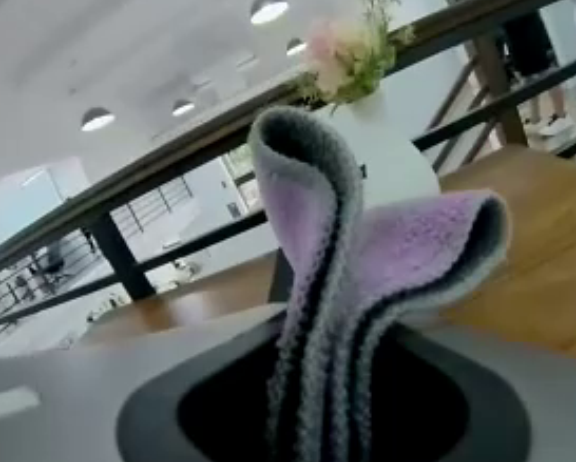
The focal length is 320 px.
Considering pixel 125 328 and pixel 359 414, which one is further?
pixel 125 328

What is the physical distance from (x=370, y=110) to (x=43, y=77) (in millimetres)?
6959

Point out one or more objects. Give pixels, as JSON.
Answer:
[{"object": "cloth", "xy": [370, 245]}]

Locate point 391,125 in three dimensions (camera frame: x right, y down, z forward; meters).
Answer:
(0.150, -0.151, 0.432)

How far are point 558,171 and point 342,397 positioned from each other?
529 mm

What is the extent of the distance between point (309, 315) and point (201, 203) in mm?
7197

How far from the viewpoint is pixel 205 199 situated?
6984 mm

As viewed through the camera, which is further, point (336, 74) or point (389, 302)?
point (336, 74)

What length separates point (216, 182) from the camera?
7020mm

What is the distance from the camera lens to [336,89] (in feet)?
1.282

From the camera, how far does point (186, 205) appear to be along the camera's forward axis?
7038 mm

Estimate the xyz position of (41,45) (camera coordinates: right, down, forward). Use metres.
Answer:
(-4.203, -2.749, 4.105)

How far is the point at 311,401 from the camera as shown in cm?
8.2

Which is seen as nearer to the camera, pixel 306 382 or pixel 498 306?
pixel 306 382

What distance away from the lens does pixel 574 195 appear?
0.339 metres

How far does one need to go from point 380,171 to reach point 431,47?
37.0 cm

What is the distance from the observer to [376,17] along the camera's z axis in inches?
12.28

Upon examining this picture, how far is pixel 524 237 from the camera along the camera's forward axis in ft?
1.140
